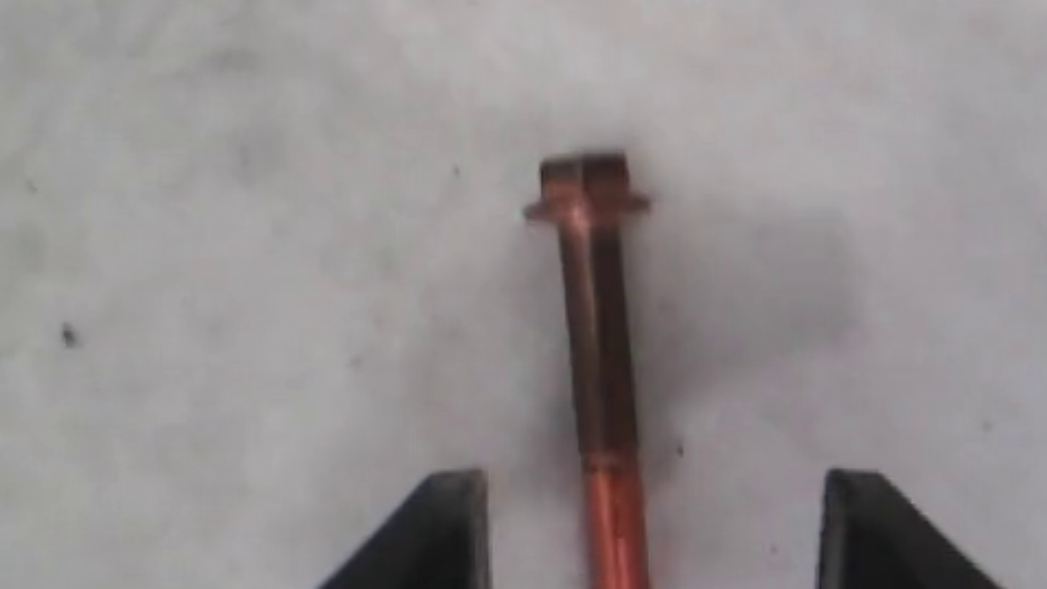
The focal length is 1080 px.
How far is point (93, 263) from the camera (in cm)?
16.7
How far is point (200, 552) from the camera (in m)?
0.17
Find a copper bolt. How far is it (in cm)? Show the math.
Position in the image: (599, 393)
Edges: (586, 154), (589, 570)
Size in pixels = sqrt((589 - 586)**2 + (570 - 154)**2) = 416 px
True size ~ 6.7 cm
Depth = focal length * true size / size in pixels = 1080 * 6.7 / 416 = 17.4 cm
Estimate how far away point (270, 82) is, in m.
0.18
